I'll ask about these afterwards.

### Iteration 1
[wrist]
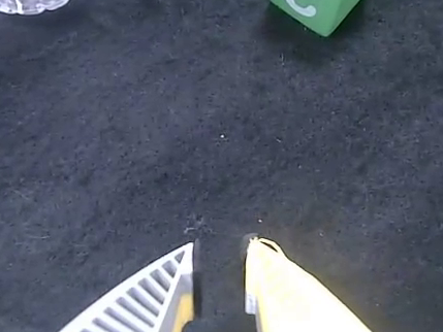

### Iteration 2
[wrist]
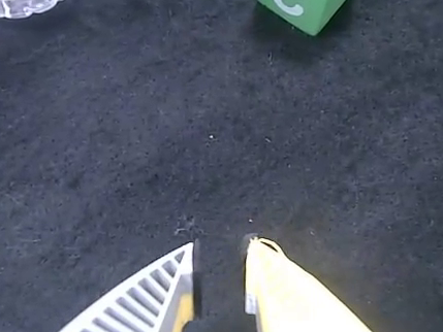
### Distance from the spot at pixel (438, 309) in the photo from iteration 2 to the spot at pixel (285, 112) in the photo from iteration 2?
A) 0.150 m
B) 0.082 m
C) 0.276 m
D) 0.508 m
B


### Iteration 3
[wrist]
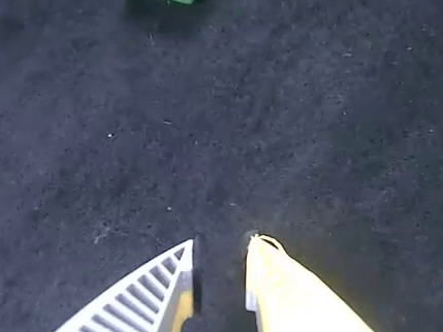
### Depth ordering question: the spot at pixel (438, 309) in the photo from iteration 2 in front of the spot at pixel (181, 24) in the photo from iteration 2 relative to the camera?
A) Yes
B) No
A

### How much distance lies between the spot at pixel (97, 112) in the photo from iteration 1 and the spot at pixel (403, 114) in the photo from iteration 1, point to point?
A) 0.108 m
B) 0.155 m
A

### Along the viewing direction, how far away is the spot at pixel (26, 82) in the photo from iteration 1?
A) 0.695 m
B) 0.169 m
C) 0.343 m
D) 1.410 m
B

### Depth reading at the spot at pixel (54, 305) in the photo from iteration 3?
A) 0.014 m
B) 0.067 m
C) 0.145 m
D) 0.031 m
C

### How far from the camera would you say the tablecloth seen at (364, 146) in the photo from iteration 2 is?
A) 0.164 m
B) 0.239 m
A

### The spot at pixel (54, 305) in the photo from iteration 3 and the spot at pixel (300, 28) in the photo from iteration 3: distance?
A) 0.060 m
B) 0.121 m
B

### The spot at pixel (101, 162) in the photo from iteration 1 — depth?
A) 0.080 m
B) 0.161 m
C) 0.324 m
B

